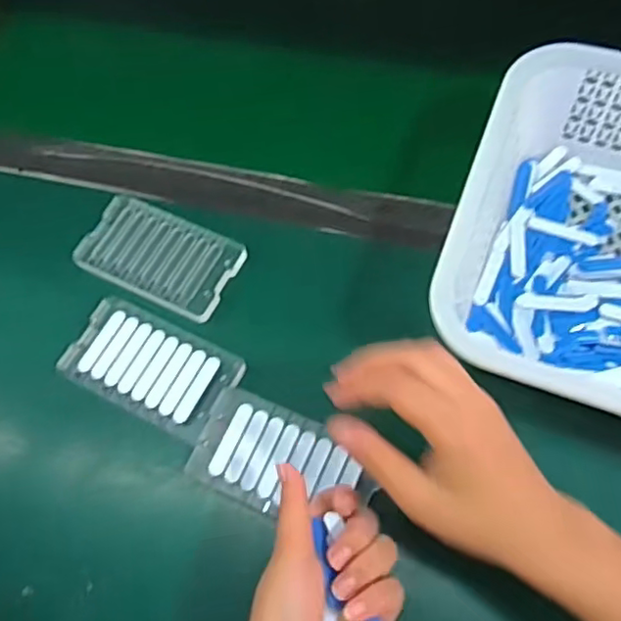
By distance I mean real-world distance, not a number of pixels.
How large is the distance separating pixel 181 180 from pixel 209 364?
0.581ft

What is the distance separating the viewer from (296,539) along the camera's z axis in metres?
0.34

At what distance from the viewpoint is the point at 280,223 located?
0.51 metres

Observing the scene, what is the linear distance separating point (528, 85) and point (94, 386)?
0.39 meters

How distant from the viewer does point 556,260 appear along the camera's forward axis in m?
0.47

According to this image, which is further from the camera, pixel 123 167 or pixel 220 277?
pixel 123 167

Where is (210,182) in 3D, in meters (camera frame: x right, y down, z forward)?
(-0.085, -0.108, 0.532)

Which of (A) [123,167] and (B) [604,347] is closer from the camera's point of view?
(B) [604,347]

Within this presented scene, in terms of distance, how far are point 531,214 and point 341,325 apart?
0.576 ft

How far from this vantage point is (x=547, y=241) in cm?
48.2

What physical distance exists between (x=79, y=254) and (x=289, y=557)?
299mm

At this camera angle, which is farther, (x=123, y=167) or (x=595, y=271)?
(x=123, y=167)

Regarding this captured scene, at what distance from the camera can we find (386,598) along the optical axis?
33.5 centimetres

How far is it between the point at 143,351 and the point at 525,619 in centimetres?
30.6

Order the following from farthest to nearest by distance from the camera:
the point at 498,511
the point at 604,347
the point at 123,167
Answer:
the point at 123,167
the point at 604,347
the point at 498,511

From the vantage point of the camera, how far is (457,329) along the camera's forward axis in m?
0.38

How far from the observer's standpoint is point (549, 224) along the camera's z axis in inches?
19.28

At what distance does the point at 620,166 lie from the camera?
20.17 inches

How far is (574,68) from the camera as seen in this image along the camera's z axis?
1.545 ft

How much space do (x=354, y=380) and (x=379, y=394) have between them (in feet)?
0.07

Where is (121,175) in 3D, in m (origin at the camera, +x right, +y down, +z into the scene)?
(-0.164, -0.117, 0.546)

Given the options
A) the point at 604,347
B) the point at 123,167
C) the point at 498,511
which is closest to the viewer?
the point at 498,511

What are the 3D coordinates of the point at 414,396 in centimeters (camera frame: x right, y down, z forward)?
(5.2, 4.3, 31.2)
